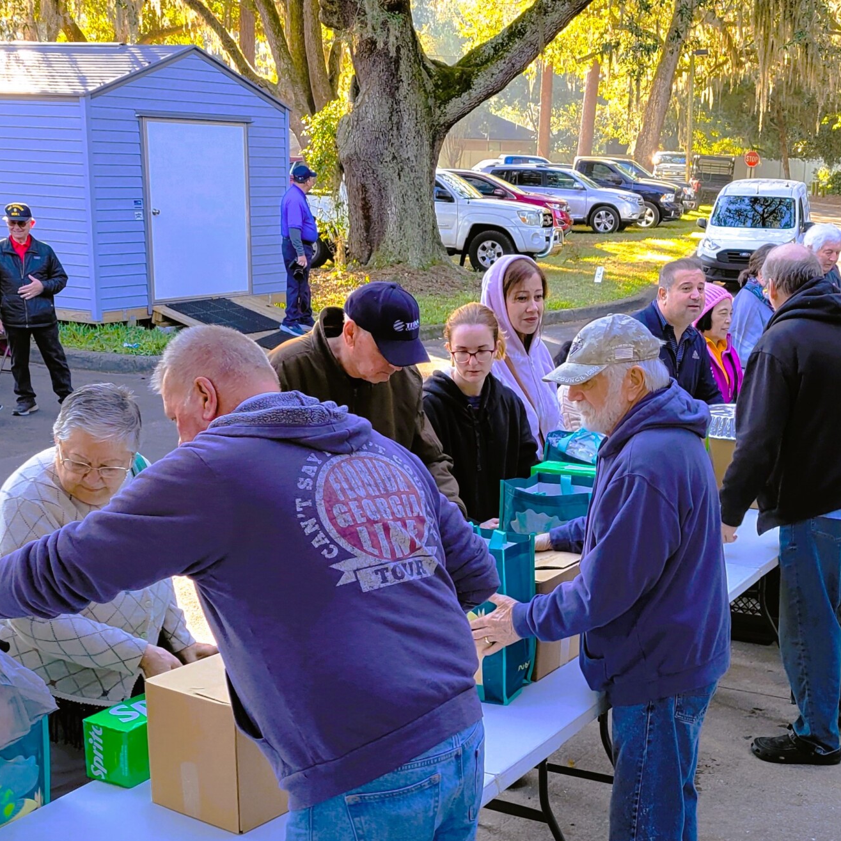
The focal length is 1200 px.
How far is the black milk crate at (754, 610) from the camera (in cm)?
611.3
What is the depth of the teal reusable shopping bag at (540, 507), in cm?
400.8
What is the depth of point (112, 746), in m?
2.77
